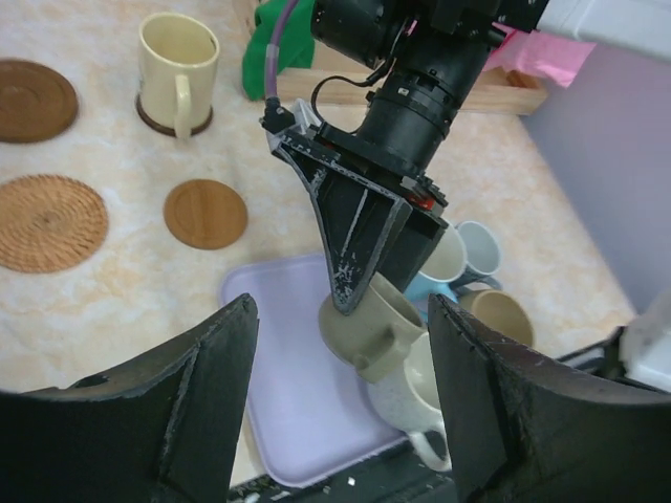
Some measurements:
Question: How far off is the point at (149, 433) from whoever took this picture?
A: 3 cm
B: 7 cm
Answer: B

Question: Need to know if the point at (593, 200) is further from the camera than the point at (641, 322).
A: Yes
B: No
Answer: A

Question: Distance of the point at (99, 287) relative to the point at (269, 479)?
A: 24 cm
B: 15 cm
Answer: A

